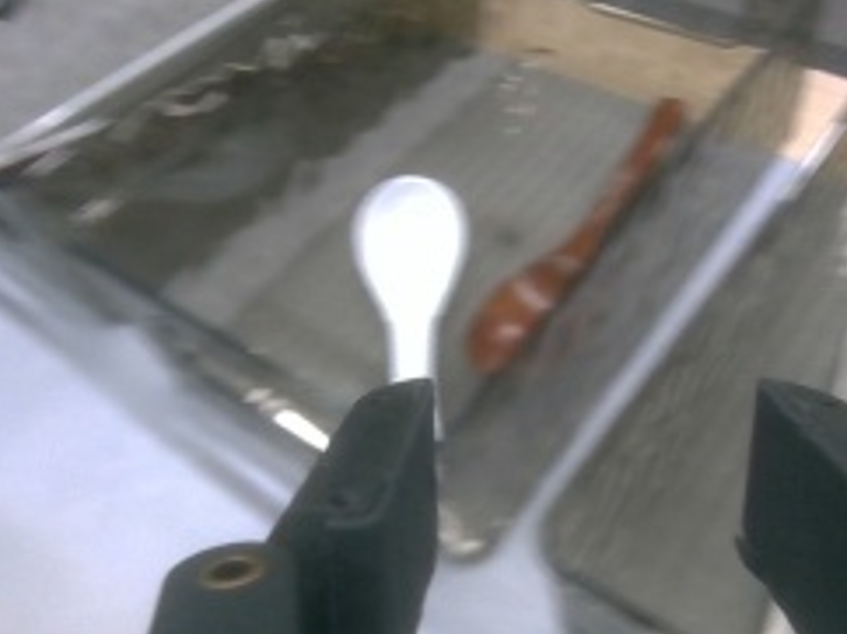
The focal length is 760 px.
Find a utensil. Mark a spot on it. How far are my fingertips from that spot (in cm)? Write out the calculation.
Where the fingertips would meet: pixel (583, 444), depth ~ 11.2 cm
Utensil: pixel (407, 232), depth ~ 30.4 cm
Ahead = object depth - fingertip depth = 30.4 - 11.2 = 19.2 cm
Right of the fingertips ~ -5.5 cm
Down from the fingertips ~ -7.0 cm
Straight-line distance = sqrt(ahead**2 + right**2 + down**2) = sqrt(19.2**2 + (-5.5)**2 + (-7.0)**2) = 21.2 cm
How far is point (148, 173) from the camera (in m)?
0.29
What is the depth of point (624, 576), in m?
0.24
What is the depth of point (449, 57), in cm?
38.5
